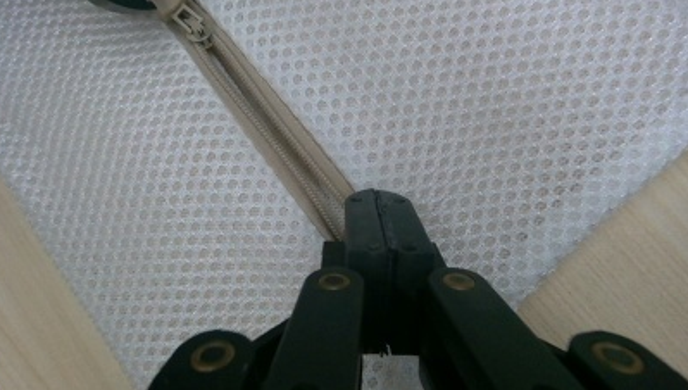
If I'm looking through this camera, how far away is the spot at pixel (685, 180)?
107 mm
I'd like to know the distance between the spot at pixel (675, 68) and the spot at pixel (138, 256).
171 mm
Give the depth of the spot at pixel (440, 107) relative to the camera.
114 mm
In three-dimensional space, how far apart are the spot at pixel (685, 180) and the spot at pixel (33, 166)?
203 mm
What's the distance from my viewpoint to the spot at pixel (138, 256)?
119 mm
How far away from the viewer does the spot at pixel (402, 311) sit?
76 mm
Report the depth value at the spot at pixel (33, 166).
125 mm
